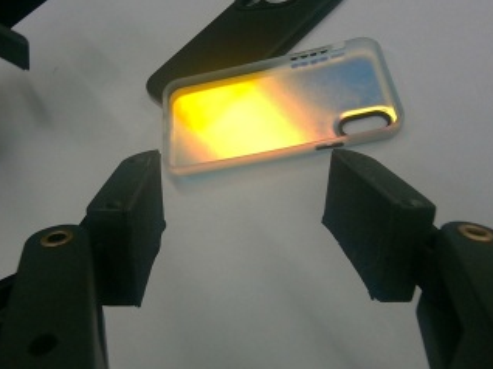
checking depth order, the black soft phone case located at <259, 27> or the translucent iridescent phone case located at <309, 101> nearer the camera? Going with the translucent iridescent phone case.
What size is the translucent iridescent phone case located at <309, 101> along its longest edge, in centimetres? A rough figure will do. I'd put the translucent iridescent phone case located at <309, 101> at 16 centimetres.
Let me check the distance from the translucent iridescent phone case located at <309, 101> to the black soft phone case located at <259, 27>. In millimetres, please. 81 millimetres
